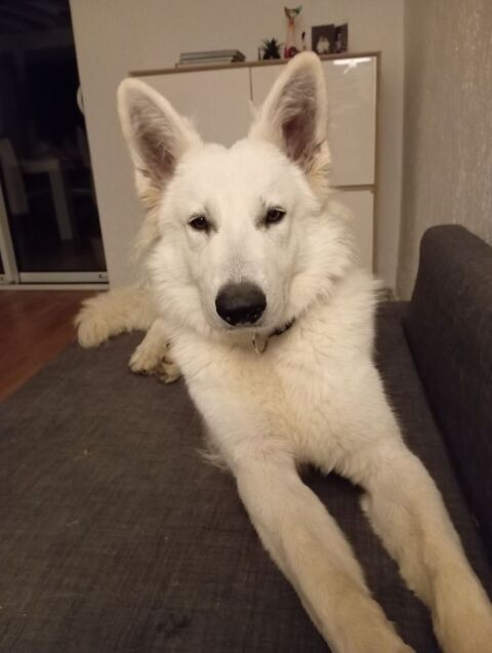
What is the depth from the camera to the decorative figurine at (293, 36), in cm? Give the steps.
Edge pixels: (292, 7), (291, 58)
Physical size across the line of sight ≈ 25.6 cm
Apparent size = √((292 - 291)² + (58 - 7)²) = 51 px
Focal length ≈ 530 px
Distance = focal length × physical size / apparent size = 530 × 25.6 / 51 = 266.0 cm
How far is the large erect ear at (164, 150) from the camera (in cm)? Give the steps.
Edge pixels: (125, 78), (156, 205)
Physical size across the line of sight ≈ 14.3 cm
Apparent size = √((156 - 125)² + (205 - 78)²) = 131 px
Distance = focal length × physical size / apparent size = 530 × 14.3 / 131 = 57.9 cm
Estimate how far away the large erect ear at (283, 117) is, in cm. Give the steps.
Edge pixels: (312, 52), (319, 198)
Physical size across the line of sight ≈ 16.0 cm
Apparent size = √((319 - 312)² + (198 - 52)²) = 146 px
Distance = focal length × physical size / apparent size = 530 × 16.0 / 146 = 58.1 cm
